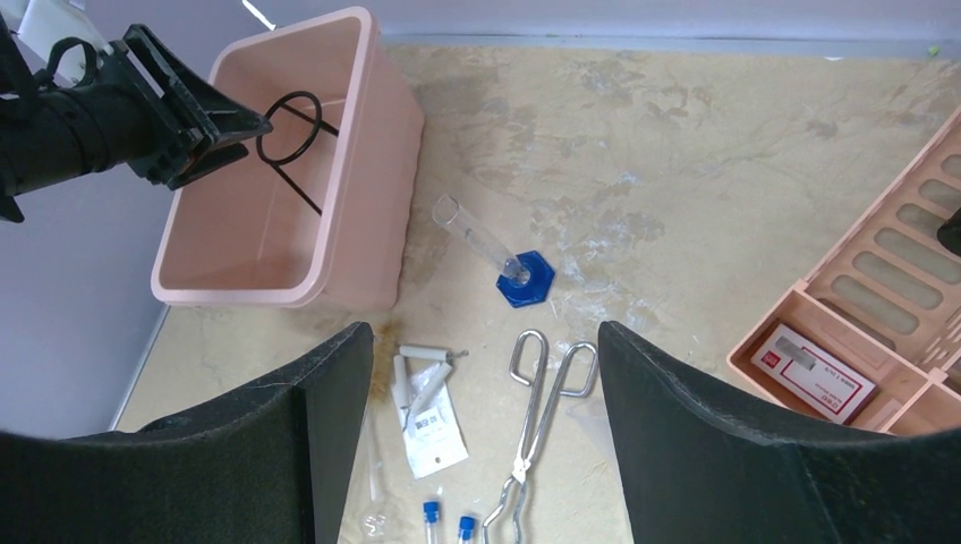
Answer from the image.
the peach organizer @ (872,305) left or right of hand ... Right
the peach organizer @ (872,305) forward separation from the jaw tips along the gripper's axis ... 12.5 cm
